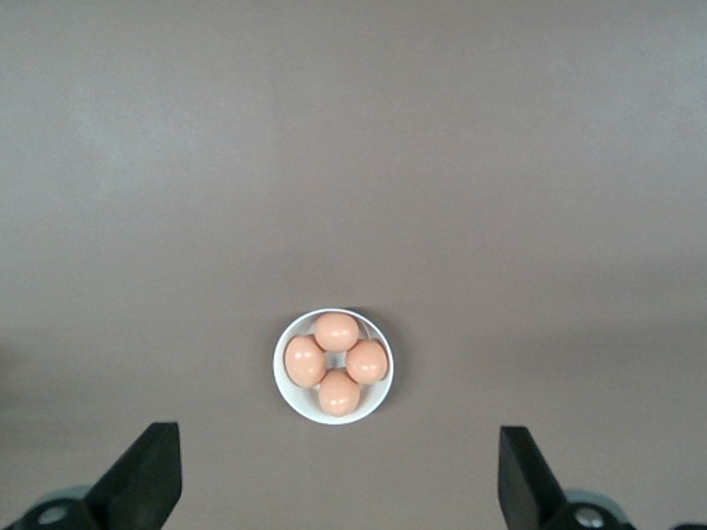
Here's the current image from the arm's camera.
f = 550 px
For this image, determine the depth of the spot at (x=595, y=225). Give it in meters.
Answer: Depth: 0.545 meters.
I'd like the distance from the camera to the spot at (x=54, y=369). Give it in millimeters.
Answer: Looks like 619 millimeters.
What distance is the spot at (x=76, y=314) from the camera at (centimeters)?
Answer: The depth is 60.6 centimeters.
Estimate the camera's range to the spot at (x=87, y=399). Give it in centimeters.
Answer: 62.2 centimeters, roughly.
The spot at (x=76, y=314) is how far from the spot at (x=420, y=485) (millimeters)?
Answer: 421 millimeters
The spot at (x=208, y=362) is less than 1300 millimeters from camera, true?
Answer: Yes.
